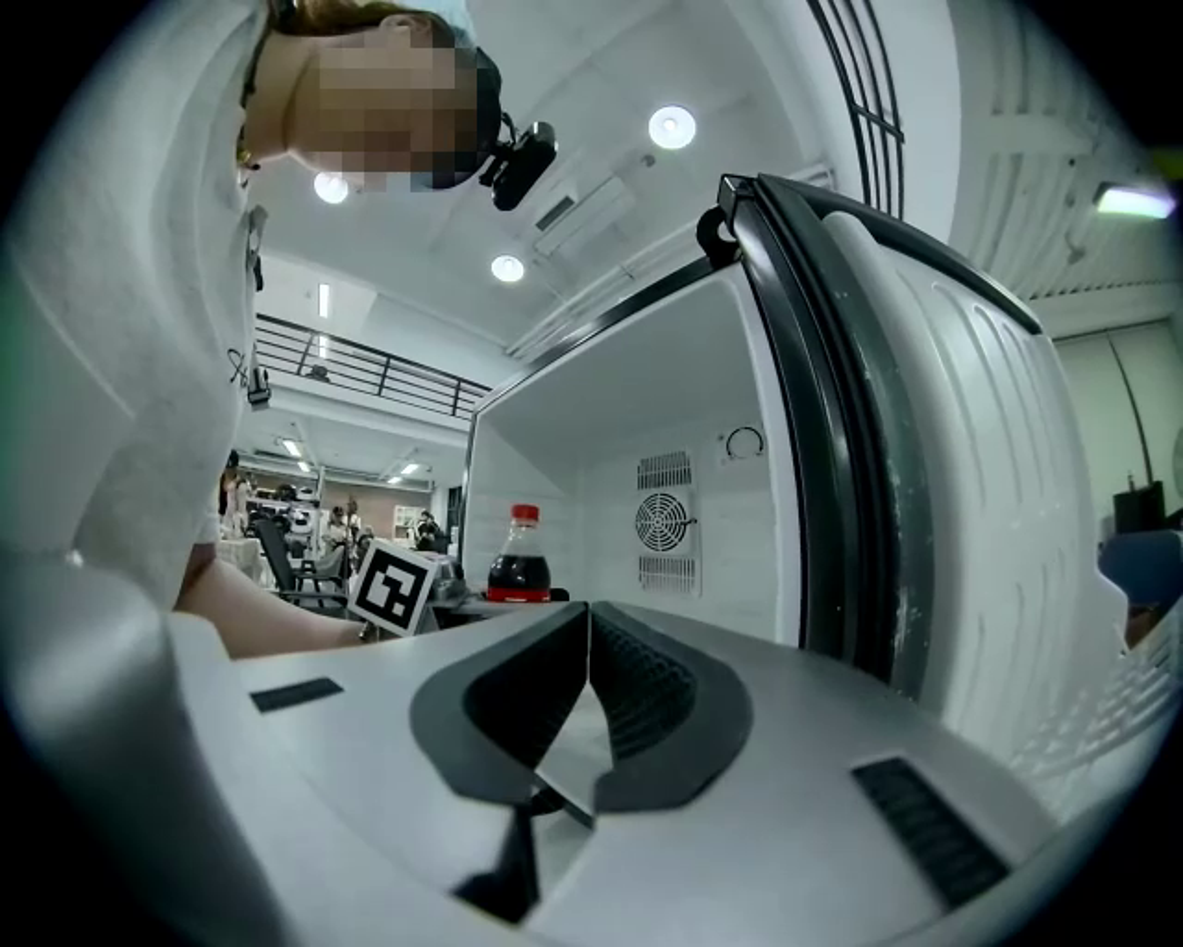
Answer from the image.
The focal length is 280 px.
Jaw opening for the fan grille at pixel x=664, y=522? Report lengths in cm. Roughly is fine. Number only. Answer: 7
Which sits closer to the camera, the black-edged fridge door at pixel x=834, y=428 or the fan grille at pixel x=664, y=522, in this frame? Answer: black-edged fridge door
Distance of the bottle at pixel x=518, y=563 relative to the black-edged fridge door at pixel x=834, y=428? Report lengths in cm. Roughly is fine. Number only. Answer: 25
